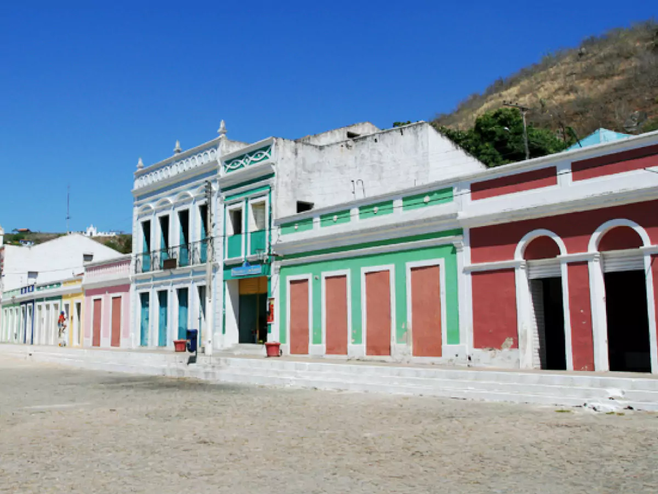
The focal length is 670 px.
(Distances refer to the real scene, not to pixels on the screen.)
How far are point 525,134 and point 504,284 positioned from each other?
16601mm

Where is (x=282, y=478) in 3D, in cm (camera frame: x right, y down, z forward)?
(-40, 198, 573)

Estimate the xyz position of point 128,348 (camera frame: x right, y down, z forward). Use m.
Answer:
(-8.43, 4.28, 28.11)

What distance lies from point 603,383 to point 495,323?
505cm

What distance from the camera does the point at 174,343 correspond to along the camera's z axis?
2408 centimetres

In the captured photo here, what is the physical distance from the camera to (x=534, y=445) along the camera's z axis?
6887 mm

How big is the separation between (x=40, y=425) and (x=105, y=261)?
23.1m

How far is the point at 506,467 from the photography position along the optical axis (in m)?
5.93

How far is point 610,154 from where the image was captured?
12789mm

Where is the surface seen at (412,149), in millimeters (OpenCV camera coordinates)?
(2692, -3133, 21516)

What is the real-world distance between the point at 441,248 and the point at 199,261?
1166 cm

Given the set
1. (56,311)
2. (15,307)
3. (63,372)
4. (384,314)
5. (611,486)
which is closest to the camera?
(611,486)

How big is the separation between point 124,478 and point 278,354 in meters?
13.8

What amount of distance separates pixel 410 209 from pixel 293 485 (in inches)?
469

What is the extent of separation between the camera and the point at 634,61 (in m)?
57.4

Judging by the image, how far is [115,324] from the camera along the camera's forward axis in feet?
99.2

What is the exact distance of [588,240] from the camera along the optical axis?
1317 cm

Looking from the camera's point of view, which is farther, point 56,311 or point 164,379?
point 56,311

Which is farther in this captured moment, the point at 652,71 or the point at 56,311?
the point at 652,71

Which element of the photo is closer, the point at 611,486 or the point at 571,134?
the point at 611,486

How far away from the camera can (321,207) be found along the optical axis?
19578 millimetres

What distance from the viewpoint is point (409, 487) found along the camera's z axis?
17.6ft

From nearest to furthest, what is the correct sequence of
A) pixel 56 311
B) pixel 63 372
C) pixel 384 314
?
pixel 384 314 → pixel 63 372 → pixel 56 311
